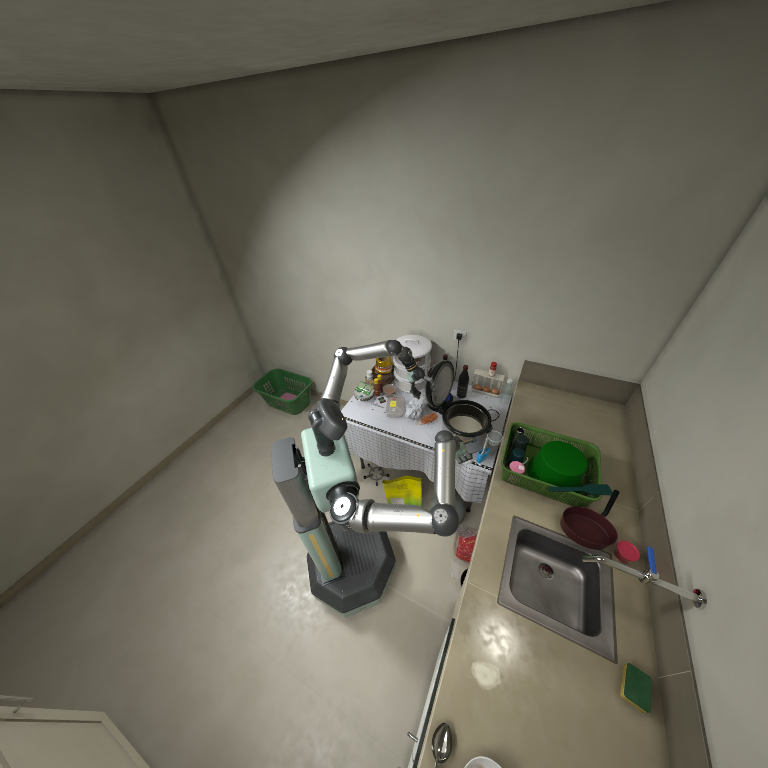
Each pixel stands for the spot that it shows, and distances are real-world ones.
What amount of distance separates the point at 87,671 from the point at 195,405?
1848 mm

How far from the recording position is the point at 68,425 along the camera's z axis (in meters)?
2.061

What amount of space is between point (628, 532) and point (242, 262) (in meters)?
3.110

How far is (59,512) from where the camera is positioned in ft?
7.020

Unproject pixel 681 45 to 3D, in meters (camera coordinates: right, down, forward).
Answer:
(0.995, -1.132, 1.006)

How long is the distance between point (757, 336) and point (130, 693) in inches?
127.58

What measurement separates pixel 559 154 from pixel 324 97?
3.959 feet

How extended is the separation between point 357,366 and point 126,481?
2.139 m

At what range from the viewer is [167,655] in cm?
175.0

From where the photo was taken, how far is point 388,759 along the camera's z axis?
4.647 ft

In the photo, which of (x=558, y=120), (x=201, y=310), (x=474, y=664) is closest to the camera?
(x=474, y=664)

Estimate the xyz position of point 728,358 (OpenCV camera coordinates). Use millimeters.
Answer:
(1226, -91, 1070)

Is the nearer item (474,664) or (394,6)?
(394,6)

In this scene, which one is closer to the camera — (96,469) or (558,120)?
(558,120)

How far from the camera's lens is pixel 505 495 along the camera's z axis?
1451 mm

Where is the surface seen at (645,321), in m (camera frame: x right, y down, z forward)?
(1.331, -0.318, 1.531)

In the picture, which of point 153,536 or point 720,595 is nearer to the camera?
point 720,595

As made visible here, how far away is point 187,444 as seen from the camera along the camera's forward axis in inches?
113.94

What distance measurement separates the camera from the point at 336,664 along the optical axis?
1.677 meters

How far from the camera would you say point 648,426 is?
1.500m

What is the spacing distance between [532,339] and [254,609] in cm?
242.2

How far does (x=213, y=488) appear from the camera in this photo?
2.560 m

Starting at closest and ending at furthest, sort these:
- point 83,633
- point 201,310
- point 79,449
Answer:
1. point 83,633
2. point 79,449
3. point 201,310
